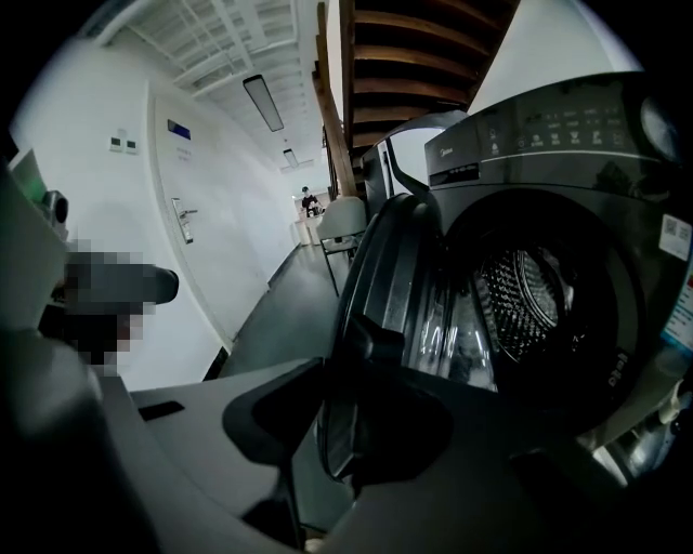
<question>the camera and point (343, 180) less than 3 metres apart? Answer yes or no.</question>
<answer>yes</answer>
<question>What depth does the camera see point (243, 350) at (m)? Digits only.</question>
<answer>1.07</answer>
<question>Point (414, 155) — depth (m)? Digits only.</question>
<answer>0.55</answer>
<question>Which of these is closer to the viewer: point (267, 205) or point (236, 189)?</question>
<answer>point (236, 189)</answer>
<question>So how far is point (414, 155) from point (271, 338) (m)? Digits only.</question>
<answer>1.41</answer>
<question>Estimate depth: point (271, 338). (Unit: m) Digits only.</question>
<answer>1.14</answer>
